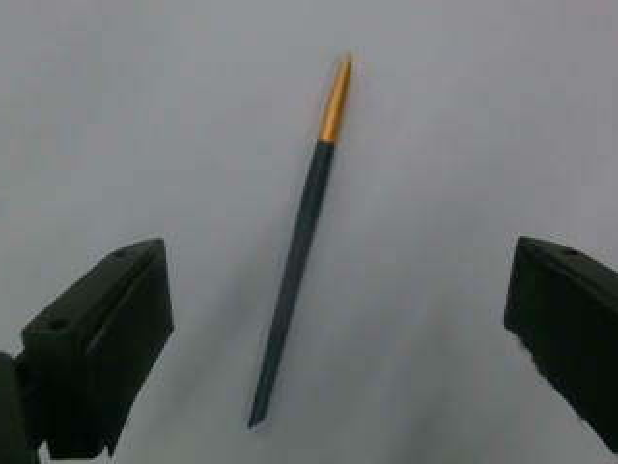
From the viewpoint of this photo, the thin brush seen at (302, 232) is 163 millimetres away.
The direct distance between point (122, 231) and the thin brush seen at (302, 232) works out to 70 millimetres.
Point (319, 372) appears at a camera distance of 160 millimetres.
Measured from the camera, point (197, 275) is 160 millimetres away.
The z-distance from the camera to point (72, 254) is 158 millimetres.
